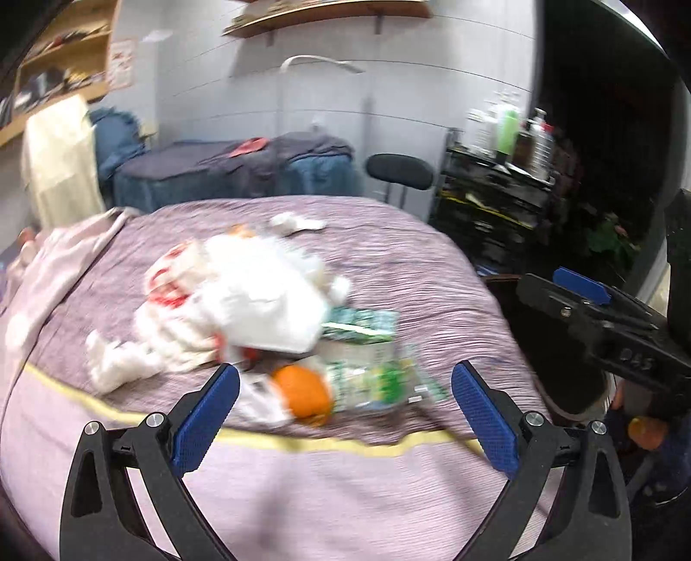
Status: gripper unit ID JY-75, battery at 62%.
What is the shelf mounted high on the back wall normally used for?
It is normally used for storing or displaying things.

Depth of the purple bedspread at (410, 263) from the viewer, in meters? Digits only.
0.324

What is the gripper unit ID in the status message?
The gripper unit ID is JY-75.

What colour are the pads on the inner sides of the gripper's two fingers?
The pads are blue.

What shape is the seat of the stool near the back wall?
The seat is a rounded oval.

